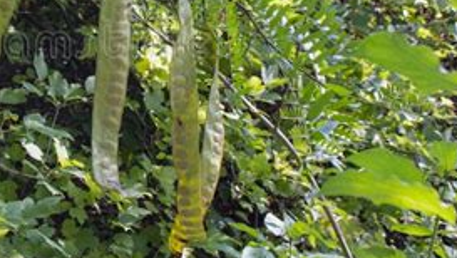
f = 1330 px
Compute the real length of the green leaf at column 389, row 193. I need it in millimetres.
91 millimetres
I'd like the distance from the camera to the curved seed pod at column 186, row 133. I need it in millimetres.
1150 millimetres
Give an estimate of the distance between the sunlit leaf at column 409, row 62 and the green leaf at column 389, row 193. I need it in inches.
3.6 inches
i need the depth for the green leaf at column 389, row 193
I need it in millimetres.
930 millimetres
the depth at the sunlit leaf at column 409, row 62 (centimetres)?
93.4 centimetres
